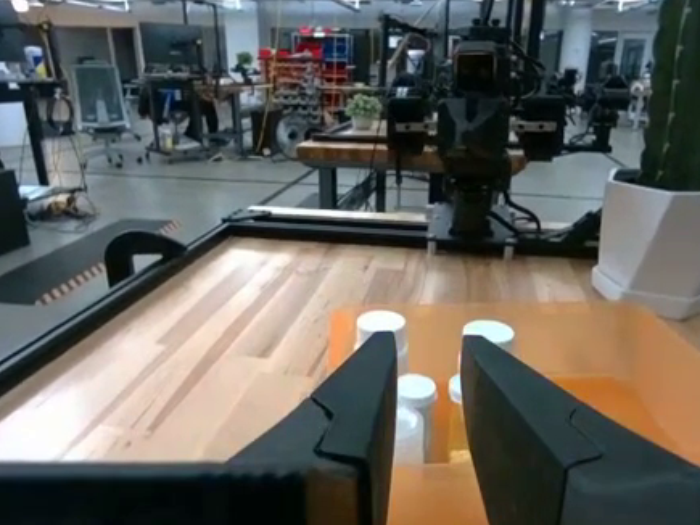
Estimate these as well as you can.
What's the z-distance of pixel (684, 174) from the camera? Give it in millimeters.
502 millimeters
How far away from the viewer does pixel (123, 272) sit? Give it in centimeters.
69.4 centimeters
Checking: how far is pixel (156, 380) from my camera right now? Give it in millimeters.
441 millimeters
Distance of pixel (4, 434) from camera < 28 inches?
yes
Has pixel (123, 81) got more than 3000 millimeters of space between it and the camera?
yes
